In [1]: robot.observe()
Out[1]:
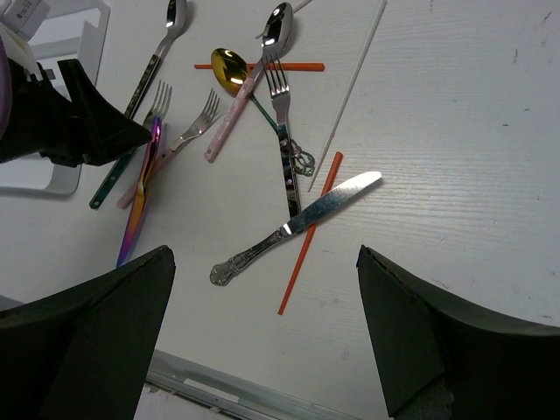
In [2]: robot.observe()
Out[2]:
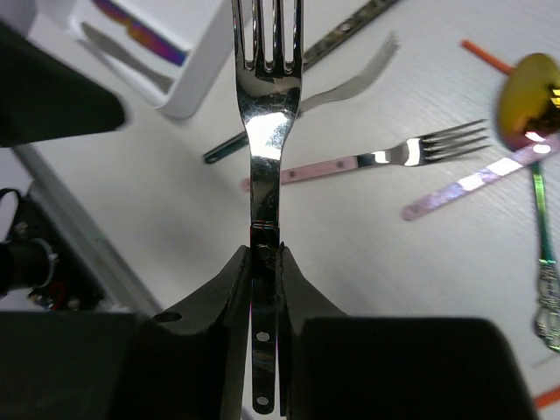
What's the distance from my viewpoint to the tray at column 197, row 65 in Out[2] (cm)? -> The depth is 33.6 centimetres.
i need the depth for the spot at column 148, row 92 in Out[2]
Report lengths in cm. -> It's 40.0 centimetres away.
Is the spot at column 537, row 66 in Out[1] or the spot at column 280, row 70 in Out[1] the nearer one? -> It looks like the spot at column 537, row 66 in Out[1] is nearer.
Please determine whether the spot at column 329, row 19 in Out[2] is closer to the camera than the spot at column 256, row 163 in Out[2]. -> No.
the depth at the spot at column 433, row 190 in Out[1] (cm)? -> 33.5 centimetres or so.
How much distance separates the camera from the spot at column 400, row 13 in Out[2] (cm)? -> Roughly 28.6 centimetres.
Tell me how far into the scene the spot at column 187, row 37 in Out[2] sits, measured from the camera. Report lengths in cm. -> That's 37.8 centimetres.
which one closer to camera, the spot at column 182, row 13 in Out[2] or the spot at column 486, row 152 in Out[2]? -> The spot at column 486, row 152 in Out[2].
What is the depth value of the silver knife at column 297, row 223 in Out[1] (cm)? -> Around 37.5 centimetres.
